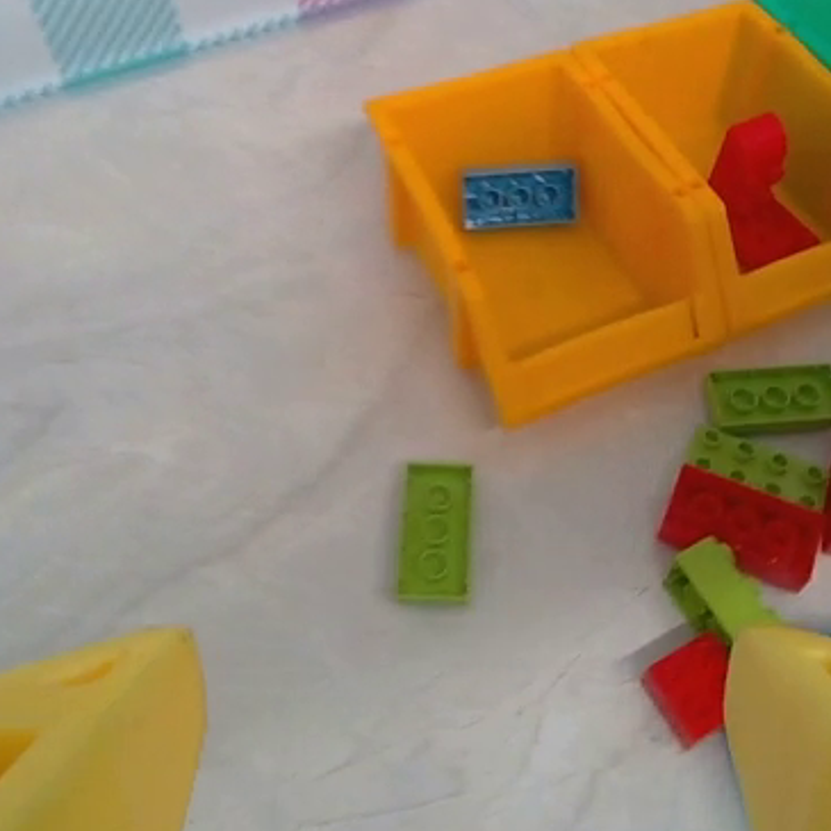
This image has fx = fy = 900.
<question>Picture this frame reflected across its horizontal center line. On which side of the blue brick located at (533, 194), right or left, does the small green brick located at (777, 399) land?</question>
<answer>right</answer>
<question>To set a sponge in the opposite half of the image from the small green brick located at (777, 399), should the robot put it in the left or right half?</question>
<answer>left</answer>
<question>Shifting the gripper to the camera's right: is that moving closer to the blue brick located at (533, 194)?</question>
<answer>yes</answer>
